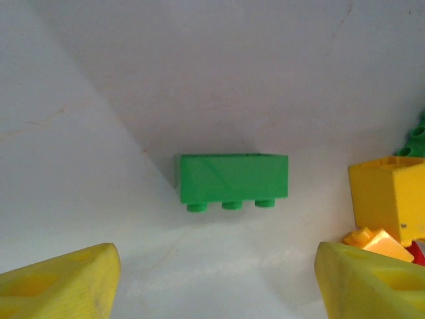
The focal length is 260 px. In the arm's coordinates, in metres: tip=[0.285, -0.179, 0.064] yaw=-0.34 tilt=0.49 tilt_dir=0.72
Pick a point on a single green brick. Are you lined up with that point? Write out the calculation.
Single green brick: pixel (233, 178)
Where the gripper would land: (194, 223)
Gap right in the picture ≈ 0.011 m
Gap up in the picture ≈ 0.026 m
Picture right, in the arm's axes = (cos(yaw), sin(yaw)) = (cos(-0.34), sin(-0.34)) = (0.943, -0.333)
Picture up, in the arm's axes = (-sin(yaw), cos(yaw)) = (0.333, 0.943)
Move = gap right × picture right + gap up × picture up = 0.011 × (0.943, -0.333) + 0.026 × (0.333, 0.943) = (0.019, 0.021) m
Goal = tip + move = (0.285, -0.179) + (0.019, 0.021) = (0.304, -0.158) m
Length of the move = √(0.019² + 0.021²) = 0.028 m
Lined up (within 0.02 m)? 0.028 ≥ 0.02, so no
